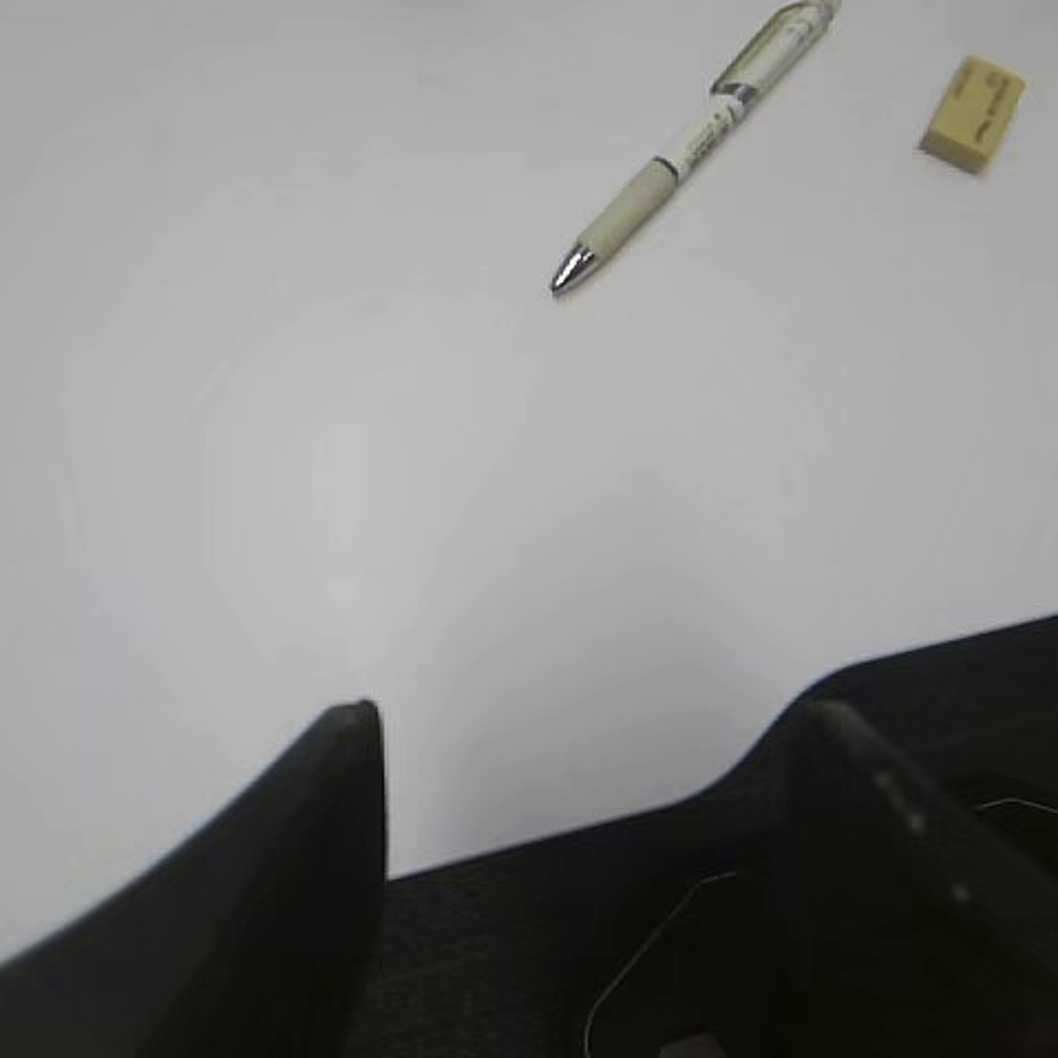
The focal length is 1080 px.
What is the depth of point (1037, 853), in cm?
87.2
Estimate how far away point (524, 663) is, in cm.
30.5
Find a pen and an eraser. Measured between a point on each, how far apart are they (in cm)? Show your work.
Pen: at (783, 43), depth ≈ 35.5 cm
Eraser: at (968, 127), depth ≈ 34.5 cm
Difference in the image plane ≈ 6.4 cm
Depth difference = 35.5 - 34.5 = 1.0 cm
Total distance = √(difference in the image plane² + depth difference²) = √(6.4² + 1.0²) = 6.5 cm
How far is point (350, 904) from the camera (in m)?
0.10
